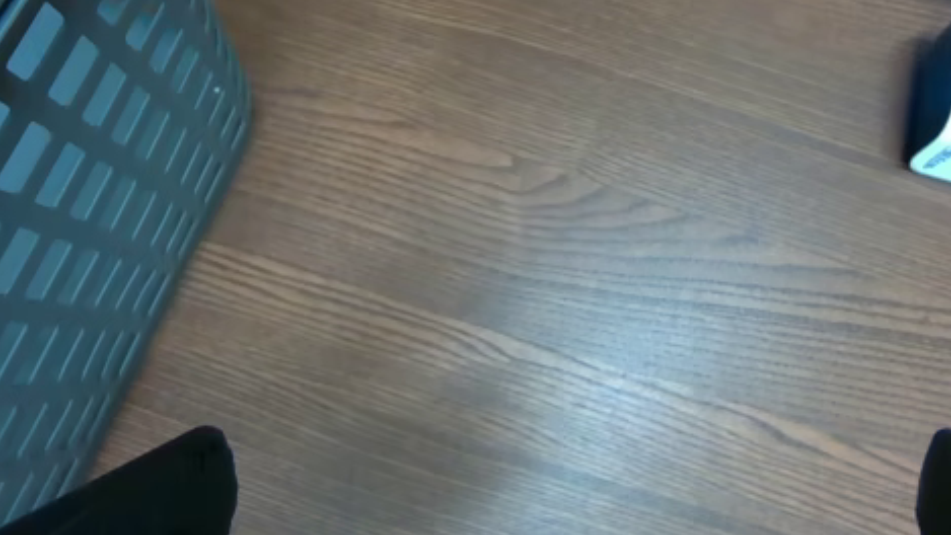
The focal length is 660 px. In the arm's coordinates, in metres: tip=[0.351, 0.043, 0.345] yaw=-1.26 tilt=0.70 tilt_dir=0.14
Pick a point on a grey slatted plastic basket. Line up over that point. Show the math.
Grey slatted plastic basket: at (84, 116)
Spot straight below the gripper: (490, 408)
Offset right in the image ≈ -0.168 m
Offset up in the image ≈ 0.114 m
Image right, in the arm's axes = (cos(yaw), sin(yaw)) = (cos(-1.26), sin(-1.26)) = (0.306, -0.952)
Image up, in the arm's axes = (-sin(yaw), cos(yaw)) = (0.952, 0.306)
Move = offset right · image right + offset up · image up = -0.168 · (0.306, -0.952) + 0.114 · (0.952, 0.306) = (0.057, 0.195) m
Target = tip + move = (0.351, 0.043) + (0.057, 0.195) = (0.408, 0.238) m
Length of the move = √(0.057² + 0.195²) = 0.203 m
Lined up to begin with (within 0.02 m)? 0.203 ≥ 0.02, so no
